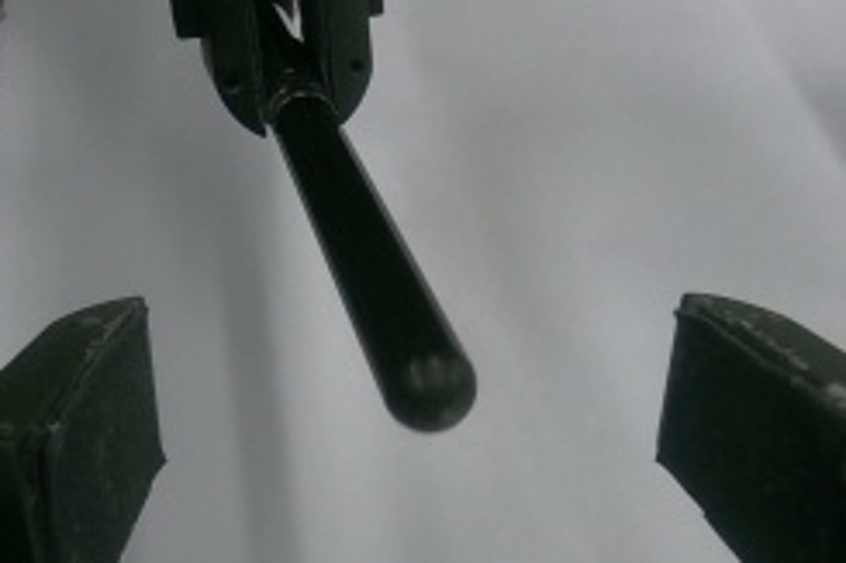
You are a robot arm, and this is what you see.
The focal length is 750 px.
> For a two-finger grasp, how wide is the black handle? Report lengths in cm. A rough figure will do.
1 centimeter
